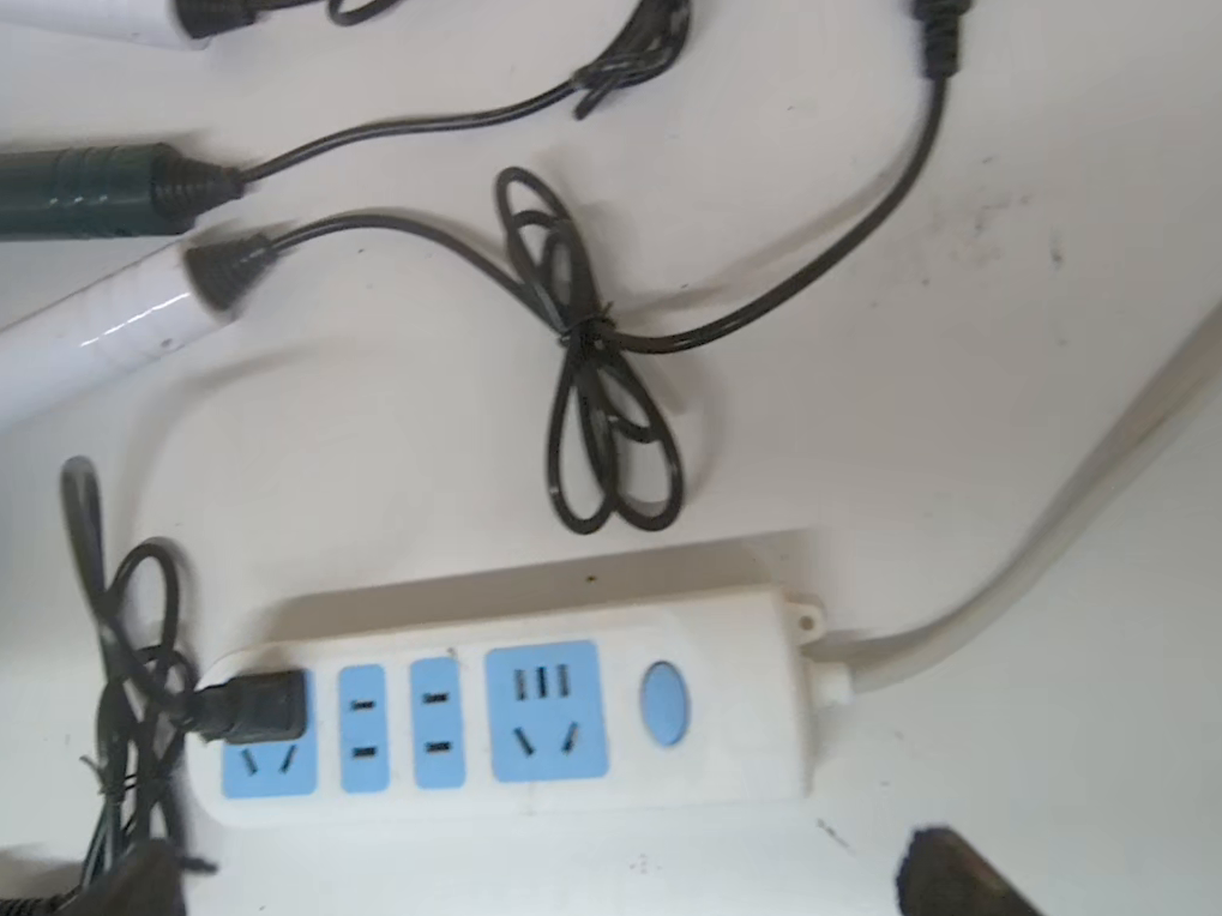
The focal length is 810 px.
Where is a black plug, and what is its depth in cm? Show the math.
Position in the image: (259, 705)
Edge pixels: (189, 713), (307, 704)
Span in the image = sqrt((307 - 189)^2 + (713 - 704)^2) = 118 px
True span: about 3.8 cm
Depth = focal length * true span / span in the image = 810 * 3.8 / 118 = 26.1 cm
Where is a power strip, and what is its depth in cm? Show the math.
Position in the image: (634, 705)
Edge pixels: (309, 719), (848, 688)
Span in the image = sqrt((848 - 309)^2 + (719 - 688)^2) = 540 px
True span: about 15.8 cm
Depth = focal length * true span / span in the image = 810 * 15.8 / 540 = 23.7 cm
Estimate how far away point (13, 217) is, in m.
0.319
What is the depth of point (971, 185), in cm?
25.1
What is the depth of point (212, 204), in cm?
31.7
